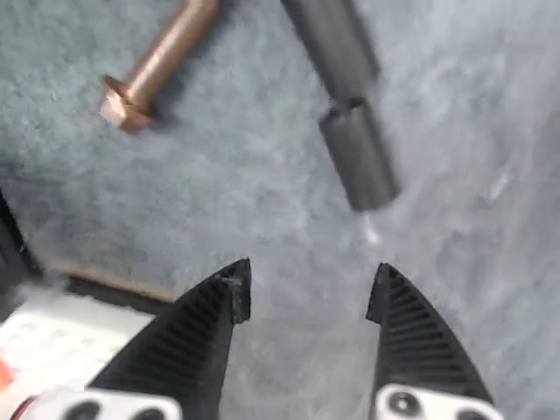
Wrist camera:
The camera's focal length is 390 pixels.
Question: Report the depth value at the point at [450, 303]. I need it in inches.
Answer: around 6.7 inches

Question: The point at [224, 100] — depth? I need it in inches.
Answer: around 5.6 inches

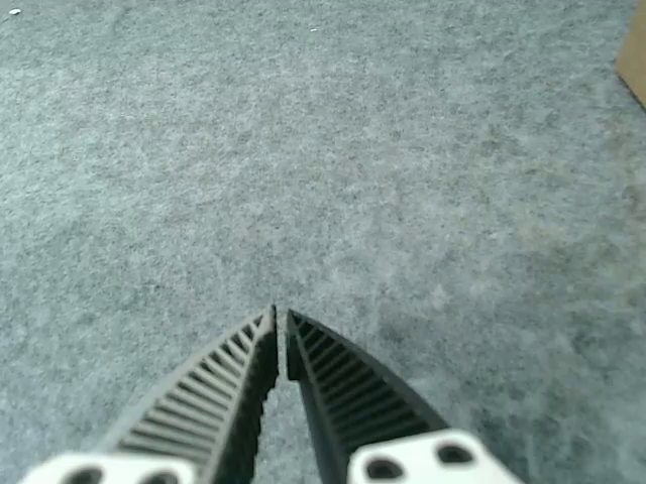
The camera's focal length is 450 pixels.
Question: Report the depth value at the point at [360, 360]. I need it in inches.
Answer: around 4.0 inches

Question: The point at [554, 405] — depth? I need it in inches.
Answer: around 6.1 inches

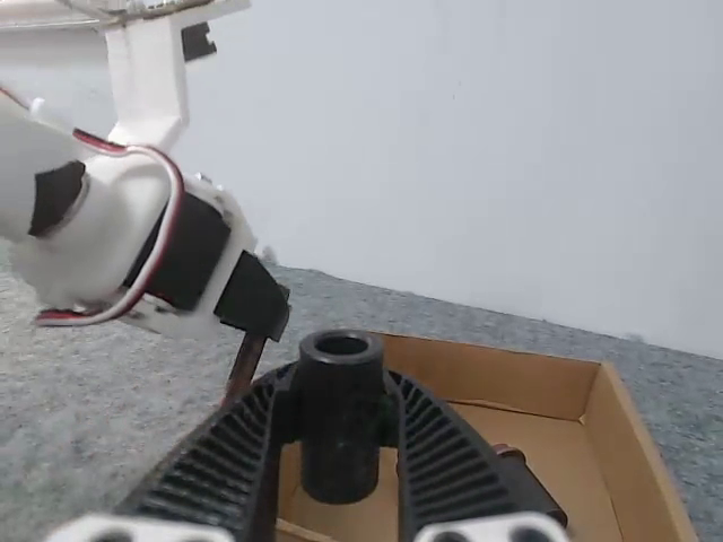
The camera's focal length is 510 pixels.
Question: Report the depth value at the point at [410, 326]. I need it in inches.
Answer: around 16.9 inches

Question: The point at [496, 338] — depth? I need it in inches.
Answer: around 16.6 inches

